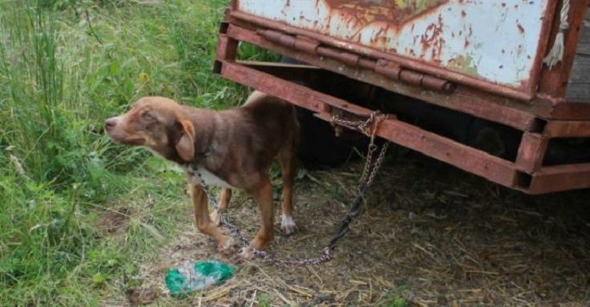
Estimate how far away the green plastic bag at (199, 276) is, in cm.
424.2
